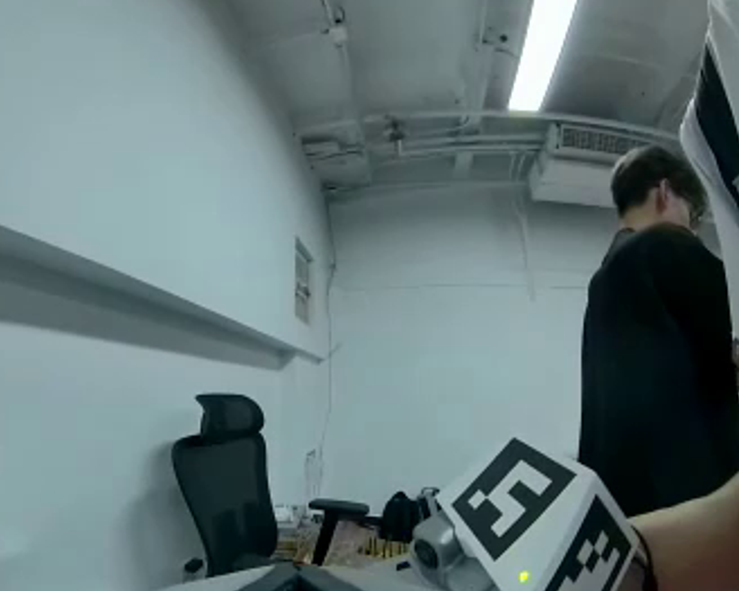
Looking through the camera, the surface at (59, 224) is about 564 mm away.
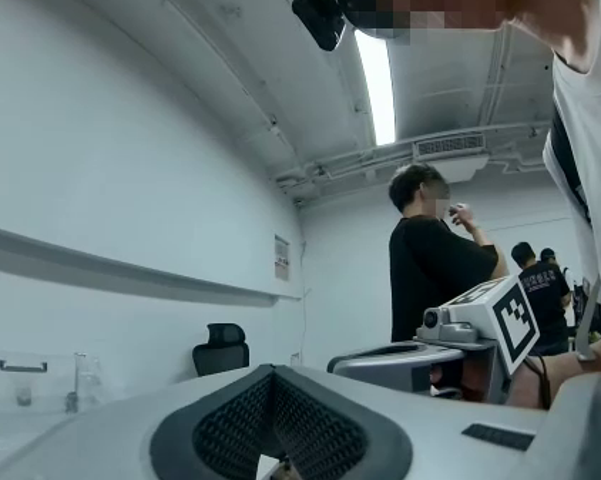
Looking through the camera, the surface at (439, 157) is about 2121 mm away.
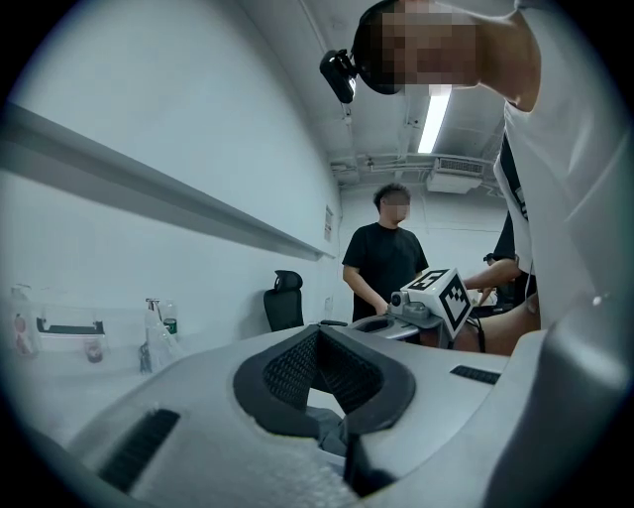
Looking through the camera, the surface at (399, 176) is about 2274 mm away.
